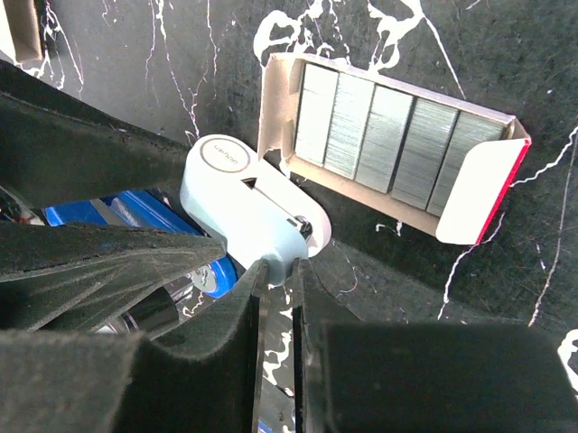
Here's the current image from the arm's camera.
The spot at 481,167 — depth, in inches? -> approximately 3.9 inches
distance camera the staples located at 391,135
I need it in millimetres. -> approximately 123 millimetres
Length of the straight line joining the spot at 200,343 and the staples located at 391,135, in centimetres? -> approximately 8.7 centimetres
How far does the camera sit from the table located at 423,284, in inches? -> approximately 5.9 inches
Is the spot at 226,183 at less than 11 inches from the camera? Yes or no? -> yes
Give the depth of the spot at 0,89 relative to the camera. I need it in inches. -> approximately 4.8 inches
